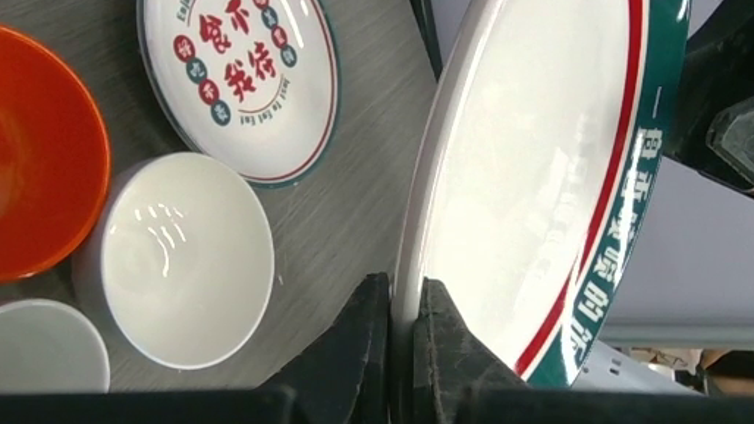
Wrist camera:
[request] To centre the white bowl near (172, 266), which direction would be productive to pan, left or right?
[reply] left
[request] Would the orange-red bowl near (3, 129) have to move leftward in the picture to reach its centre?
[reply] no
